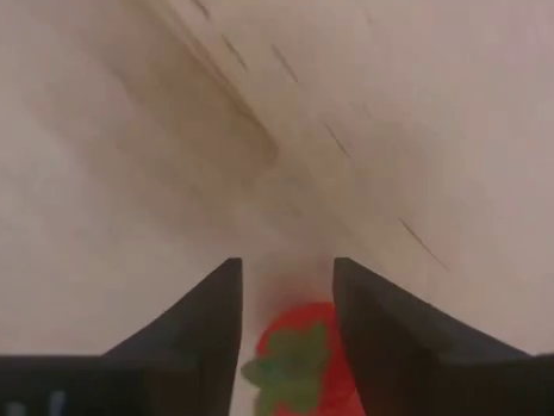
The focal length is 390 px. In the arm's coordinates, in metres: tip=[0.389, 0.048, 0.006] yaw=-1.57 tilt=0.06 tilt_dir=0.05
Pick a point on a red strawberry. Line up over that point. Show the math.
Red strawberry: pixel (303, 359)
Spot straight below the gripper: (288, 245)
Error right in the picture ≈ 0.004 m
Error up in the picture ≈ -0.029 m
Picture right, in the arm's axes = (cos(yaw), sin(yaw)) = (cos(-1.57), sin(-1.57)) = (0.001, -1.000)
Picture up, in the arm's axes = (-sin(yaw), cos(yaw)) = (1.000, 0.001)
Move = error right · picture right + error up · picture up = 0.004 · (0.001, -1.000) + (-0.029) · (1.000, 0.001) = (-0.029, -0.004) m
Target = tip + move = (0.389, 0.048) + (-0.029, -0.004) = (0.360, 0.044) m
Distance to move = √((-0.029)² + (-0.004)²) = 0.029 m
Already lined up (within 0.02 m)? 0.029 ≥ 0.02, so no
